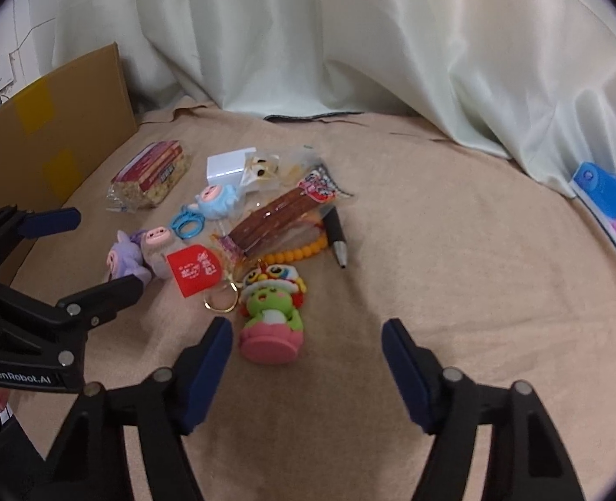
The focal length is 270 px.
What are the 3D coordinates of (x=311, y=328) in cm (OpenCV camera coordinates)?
(0.2, 4.2, 14.0)

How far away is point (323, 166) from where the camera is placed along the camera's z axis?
22.7cm

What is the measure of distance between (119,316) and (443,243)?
23.4 centimetres

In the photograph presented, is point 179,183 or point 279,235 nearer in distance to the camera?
point 279,235

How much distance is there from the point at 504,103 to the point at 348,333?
325 mm

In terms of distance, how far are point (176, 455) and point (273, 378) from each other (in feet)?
0.27

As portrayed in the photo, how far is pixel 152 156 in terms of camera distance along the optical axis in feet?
0.66

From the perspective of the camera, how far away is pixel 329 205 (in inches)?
6.97

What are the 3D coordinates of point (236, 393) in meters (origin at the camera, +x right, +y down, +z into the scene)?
(-0.036, 0.072, 0.117)

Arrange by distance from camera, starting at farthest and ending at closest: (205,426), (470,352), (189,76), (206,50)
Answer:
(189,76)
(206,50)
(470,352)
(205,426)

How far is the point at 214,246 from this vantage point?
0.523ft

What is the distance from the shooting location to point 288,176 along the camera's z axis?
219 millimetres

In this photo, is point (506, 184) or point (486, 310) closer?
point (486, 310)

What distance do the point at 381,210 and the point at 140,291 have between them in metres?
0.18

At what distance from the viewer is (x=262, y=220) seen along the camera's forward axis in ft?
0.54

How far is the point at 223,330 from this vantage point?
0.10 m

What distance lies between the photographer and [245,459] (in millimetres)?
95

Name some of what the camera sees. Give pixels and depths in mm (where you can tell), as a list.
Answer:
- blue tissue pack (605,199)
- red tag (195,270): 147 mm
- sausage snack (275,217): 167 mm
- green frog toy (271,317): 121 mm
- orange bead string (298,254)
- pen (336,234): 159 mm
